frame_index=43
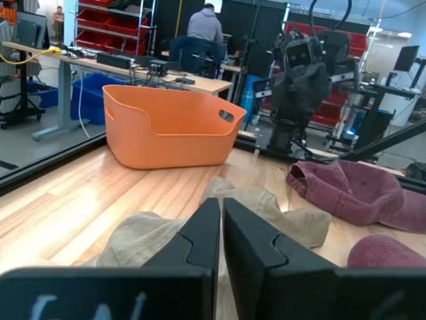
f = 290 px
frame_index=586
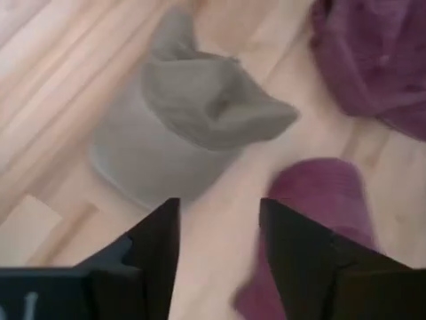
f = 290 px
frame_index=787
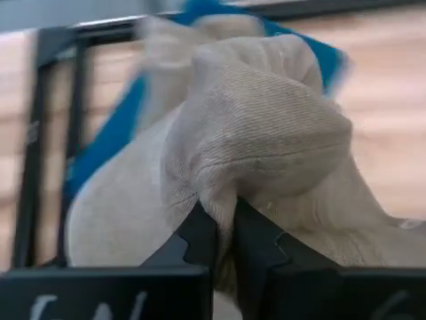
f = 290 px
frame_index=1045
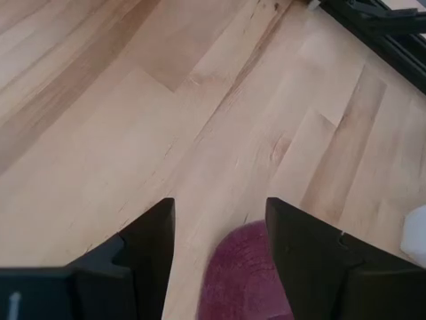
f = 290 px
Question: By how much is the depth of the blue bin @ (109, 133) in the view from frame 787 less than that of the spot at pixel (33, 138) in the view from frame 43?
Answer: 217 centimetres

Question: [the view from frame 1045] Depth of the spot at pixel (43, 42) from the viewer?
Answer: Approx. 26 centimetres

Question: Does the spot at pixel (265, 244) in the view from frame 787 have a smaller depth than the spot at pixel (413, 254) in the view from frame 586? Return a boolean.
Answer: True

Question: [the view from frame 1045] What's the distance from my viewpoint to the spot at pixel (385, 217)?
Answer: Approx. 36 centimetres

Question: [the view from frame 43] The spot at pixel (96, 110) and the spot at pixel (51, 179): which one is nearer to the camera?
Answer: The spot at pixel (51, 179)

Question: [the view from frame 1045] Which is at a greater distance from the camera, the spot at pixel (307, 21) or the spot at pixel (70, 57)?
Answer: The spot at pixel (307, 21)

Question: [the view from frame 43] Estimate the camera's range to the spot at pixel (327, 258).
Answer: Approx. 40 centimetres

